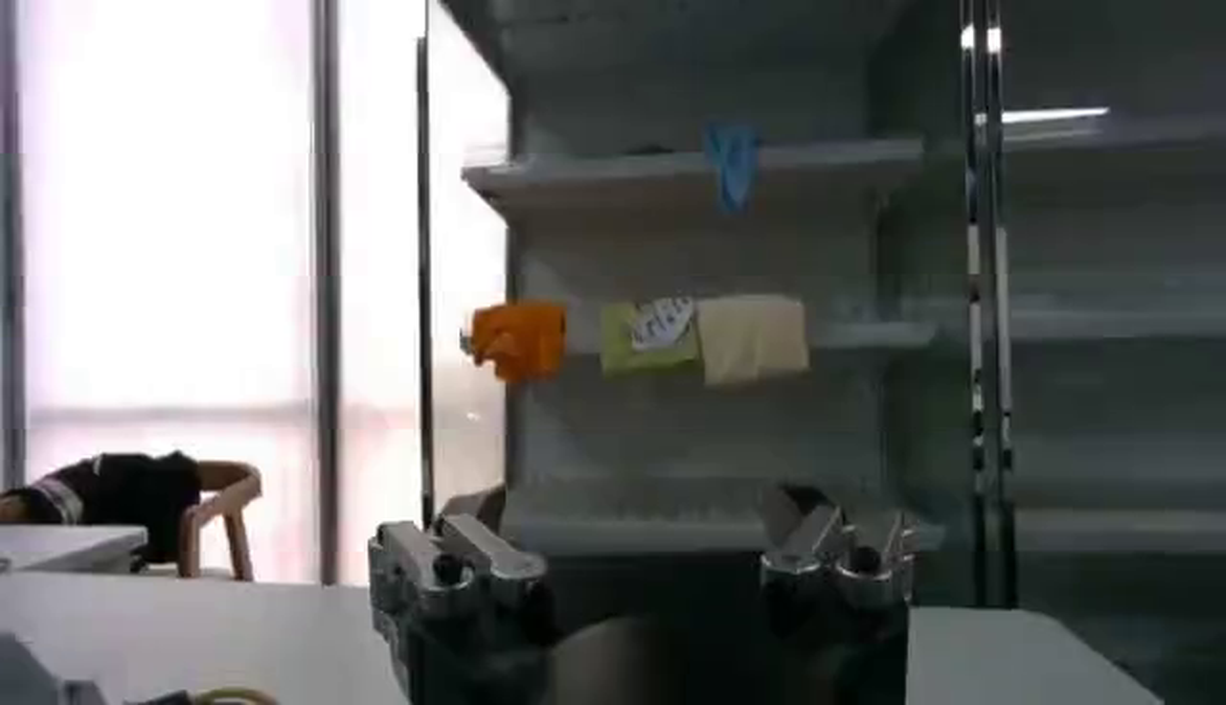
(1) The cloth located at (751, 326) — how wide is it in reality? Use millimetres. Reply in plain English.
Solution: In reality, the cloth located at (751, 326) is 183 millimetres wide.
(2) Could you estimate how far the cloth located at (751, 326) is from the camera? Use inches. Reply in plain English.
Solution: The cloth located at (751, 326) sits 45.9 inches from the camera.
